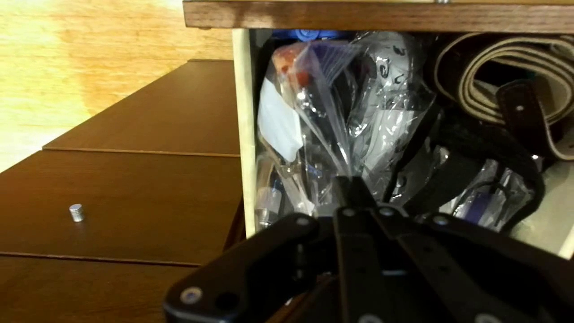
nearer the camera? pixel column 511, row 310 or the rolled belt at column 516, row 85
pixel column 511, row 310
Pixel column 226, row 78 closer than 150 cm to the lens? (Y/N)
Y
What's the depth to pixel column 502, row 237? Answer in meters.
0.111 m
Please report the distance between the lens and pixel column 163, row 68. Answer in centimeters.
121.7 cm
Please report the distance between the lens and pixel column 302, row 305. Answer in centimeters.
8.7 cm
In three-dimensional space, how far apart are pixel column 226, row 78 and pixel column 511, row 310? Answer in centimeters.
94.0 cm
